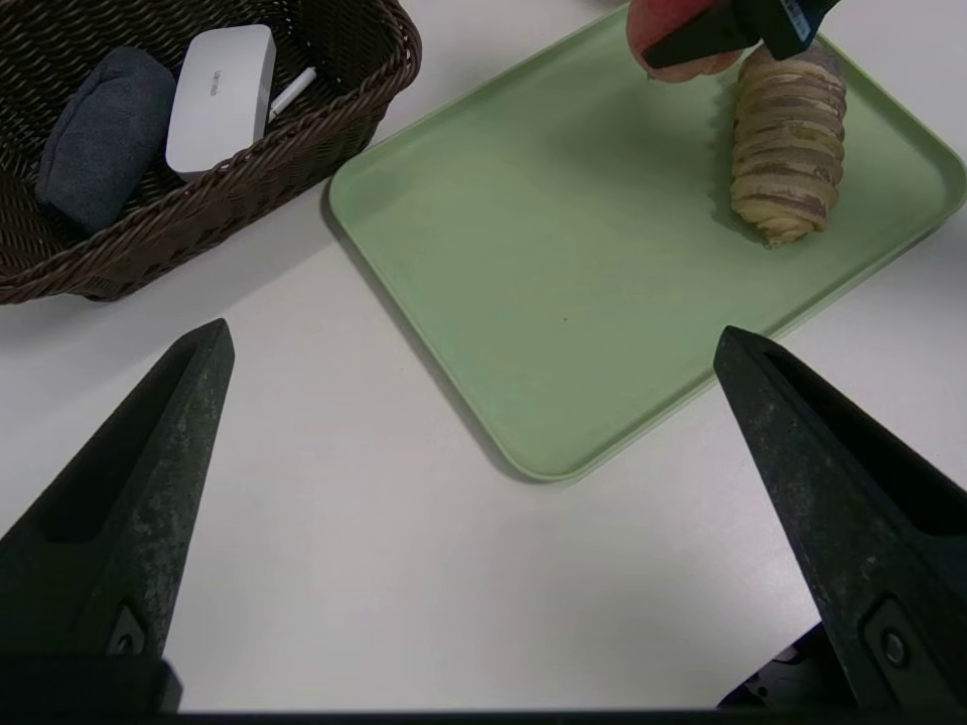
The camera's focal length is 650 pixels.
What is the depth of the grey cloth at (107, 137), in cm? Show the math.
True size ~ 12.5 cm
Edges: (60, 214), (155, 59)
Apparent size = sqrt((155 - 60)**2 + (214 - 59)**2) = 182 px
Distance from the camera = focal length * true size / apparent size = 650 * 12.5 / 182 = 44.6 cm
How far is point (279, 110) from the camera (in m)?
0.47
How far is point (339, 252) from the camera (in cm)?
45.6
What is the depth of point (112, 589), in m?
0.07
